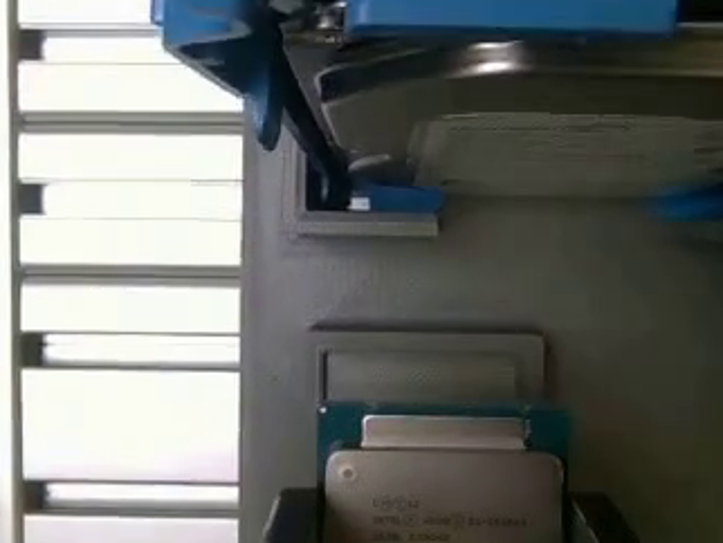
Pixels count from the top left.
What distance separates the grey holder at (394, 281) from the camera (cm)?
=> Its depth is about 22.2 centimetres.
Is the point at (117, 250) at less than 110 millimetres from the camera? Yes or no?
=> no
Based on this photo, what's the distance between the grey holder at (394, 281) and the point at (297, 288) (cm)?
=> I get 2.4 centimetres.
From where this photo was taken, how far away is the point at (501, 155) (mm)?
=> That's 139 millimetres.
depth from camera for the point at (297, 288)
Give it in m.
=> Roughly 0.224 metres from the viewpoint.
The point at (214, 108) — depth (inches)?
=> I'd say 9.0 inches.
